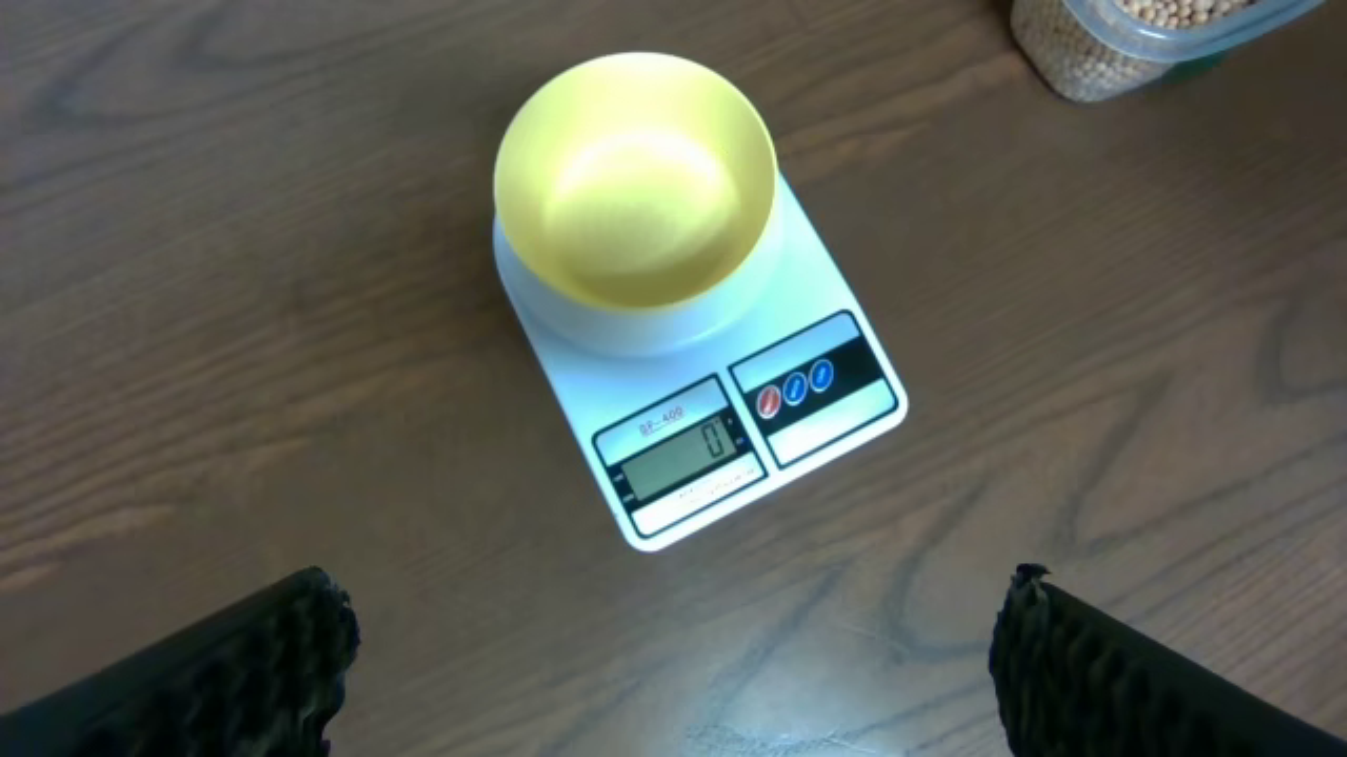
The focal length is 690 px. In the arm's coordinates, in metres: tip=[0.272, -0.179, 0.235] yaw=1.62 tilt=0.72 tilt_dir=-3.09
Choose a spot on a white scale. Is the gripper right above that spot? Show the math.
White scale: at (712, 419)
Spot straight below the gripper: (678, 579)
Gap right in the picture ≈ 0.017 m
Gap up in the picture ≈ 0.073 m
Picture right, in the arm's axes = (cos(yaw), sin(yaw)) = (cos(1.62), sin(1.62)) = (-0.049, 0.999)
Picture up, in the arm's axes = (-sin(yaw), cos(yaw)) = (-0.999, -0.049)
Move = gap right · picture right + gap up · picture up = 0.017 · (-0.049, 0.999) + 0.073 · (-0.999, -0.049) = (-0.074, 0.013) m
Goal = tip + move = (0.272, -0.179) + (-0.074, 0.013) = (0.198, -0.166) m
Distance to move = √((-0.074)² + 0.013²) = 0.075 m
Lined up (within 0.02 m)? 0.075 ≥ 0.02, so no
